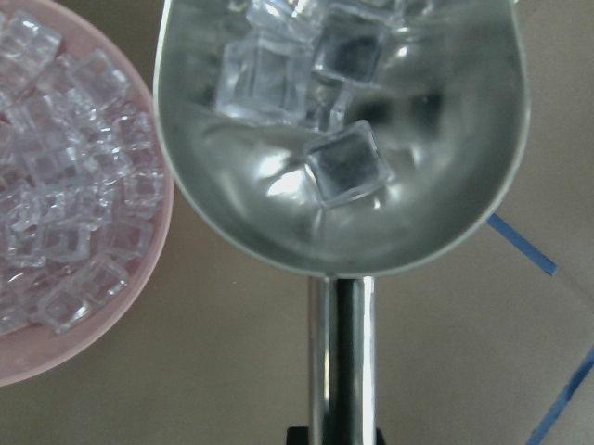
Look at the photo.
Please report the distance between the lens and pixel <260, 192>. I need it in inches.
4.9 inches
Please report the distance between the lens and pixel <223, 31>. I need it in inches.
5.1 inches
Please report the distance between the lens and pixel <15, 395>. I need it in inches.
11.8 inches
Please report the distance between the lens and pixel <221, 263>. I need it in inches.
12.5 inches
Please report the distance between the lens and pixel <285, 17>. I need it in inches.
5.2 inches
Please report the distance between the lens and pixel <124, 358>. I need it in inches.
12.1 inches
